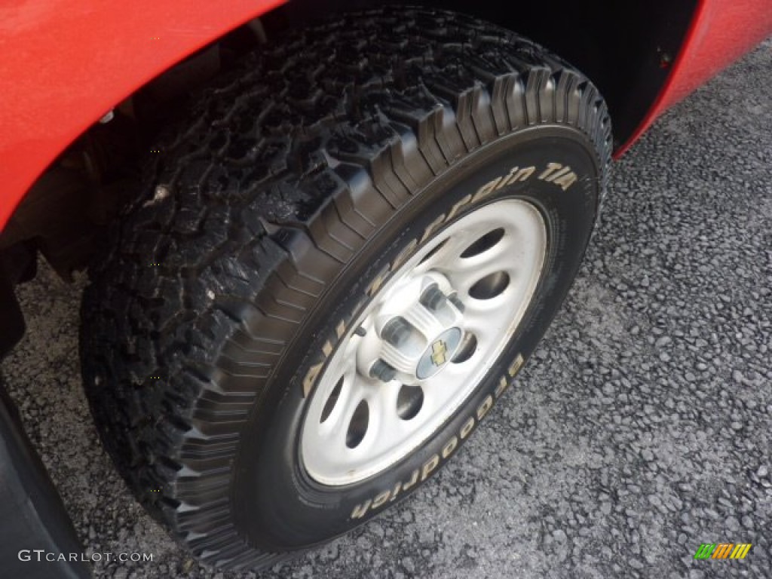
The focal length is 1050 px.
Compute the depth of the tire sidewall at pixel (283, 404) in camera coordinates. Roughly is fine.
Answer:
115 centimetres
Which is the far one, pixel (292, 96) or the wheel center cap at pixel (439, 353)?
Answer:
the wheel center cap at pixel (439, 353)
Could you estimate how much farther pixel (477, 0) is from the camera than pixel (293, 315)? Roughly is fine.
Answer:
39 centimetres
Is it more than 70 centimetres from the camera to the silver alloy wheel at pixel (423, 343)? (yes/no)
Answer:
yes
